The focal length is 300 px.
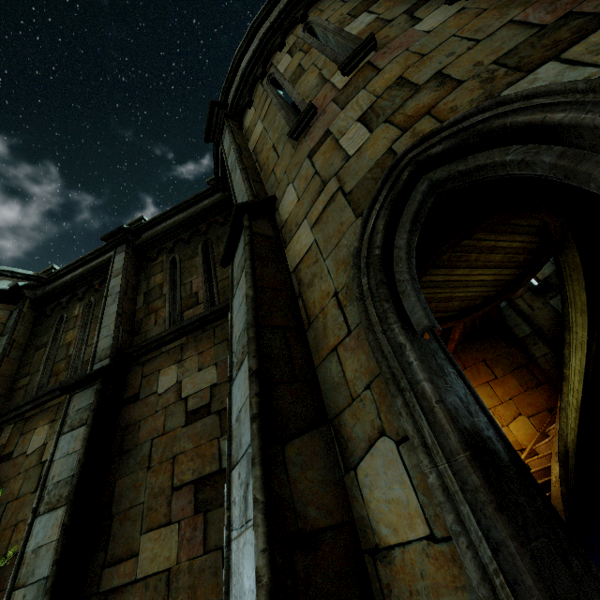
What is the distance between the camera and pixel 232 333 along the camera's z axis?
3.50m

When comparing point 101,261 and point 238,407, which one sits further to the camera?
point 101,261

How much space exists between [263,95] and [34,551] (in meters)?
8.00

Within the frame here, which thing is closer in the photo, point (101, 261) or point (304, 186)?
point (304, 186)

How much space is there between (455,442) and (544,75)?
2502 millimetres

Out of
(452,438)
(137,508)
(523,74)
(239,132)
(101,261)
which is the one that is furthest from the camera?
(101,261)

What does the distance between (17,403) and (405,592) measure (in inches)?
338

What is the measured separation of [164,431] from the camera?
490 cm

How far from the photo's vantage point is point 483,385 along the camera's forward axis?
367 inches

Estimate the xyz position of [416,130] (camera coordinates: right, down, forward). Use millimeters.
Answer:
(1011, -1465, 2598)

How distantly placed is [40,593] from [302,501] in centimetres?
409

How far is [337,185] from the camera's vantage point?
10.4 feet

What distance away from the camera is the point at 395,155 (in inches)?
105

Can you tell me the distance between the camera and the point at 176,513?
13.2 feet

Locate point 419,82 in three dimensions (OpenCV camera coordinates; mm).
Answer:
(1145, -2087, 2873)

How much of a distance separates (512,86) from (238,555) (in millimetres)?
3788

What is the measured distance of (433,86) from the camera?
271 cm

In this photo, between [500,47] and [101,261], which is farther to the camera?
[101,261]

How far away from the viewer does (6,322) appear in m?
8.36

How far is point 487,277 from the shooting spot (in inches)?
276

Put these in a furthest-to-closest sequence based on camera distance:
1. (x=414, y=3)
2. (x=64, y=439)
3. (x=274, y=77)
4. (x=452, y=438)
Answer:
(x=274, y=77), (x=64, y=439), (x=414, y=3), (x=452, y=438)

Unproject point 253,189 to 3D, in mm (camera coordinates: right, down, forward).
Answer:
(-734, -1741, 4742)

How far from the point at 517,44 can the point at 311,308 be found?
9.00 feet
